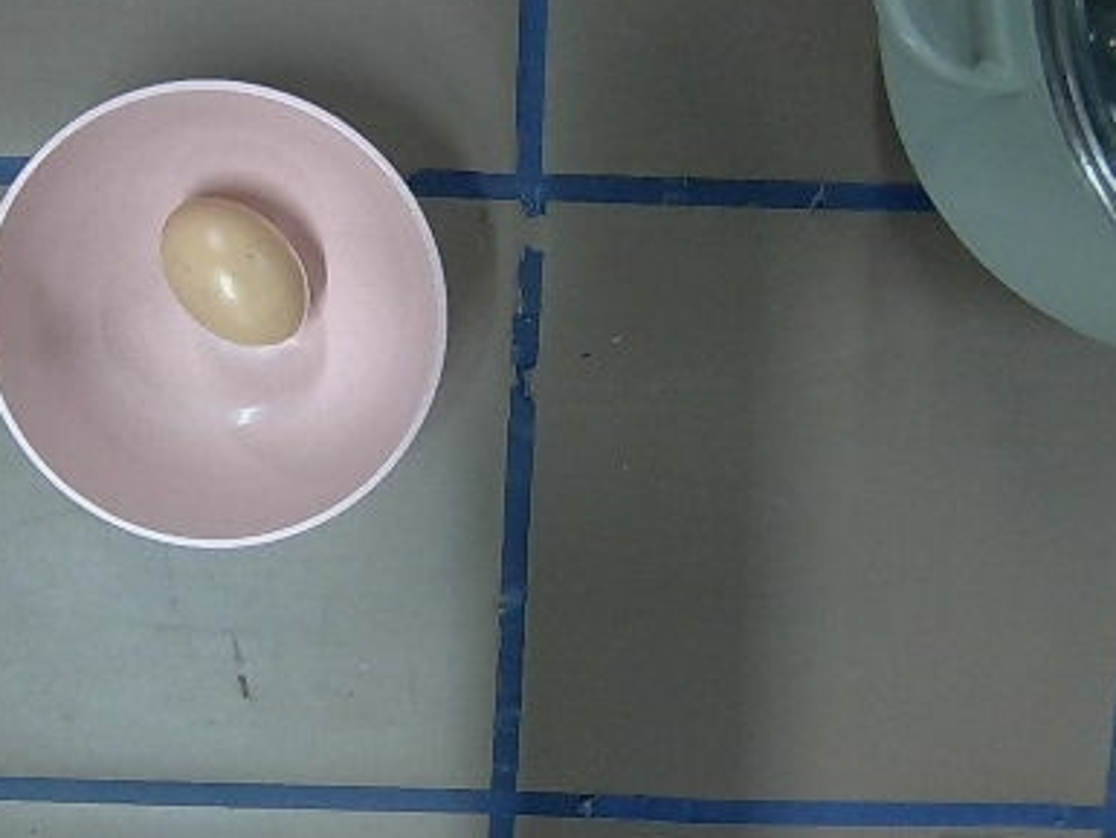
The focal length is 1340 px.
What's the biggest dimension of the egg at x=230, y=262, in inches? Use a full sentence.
Physically, the egg at x=230, y=262 is about 2.3 inches in length.
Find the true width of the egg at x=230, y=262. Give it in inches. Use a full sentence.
From the image, the width of the egg at x=230, y=262 is estimated at 1.6 inches.
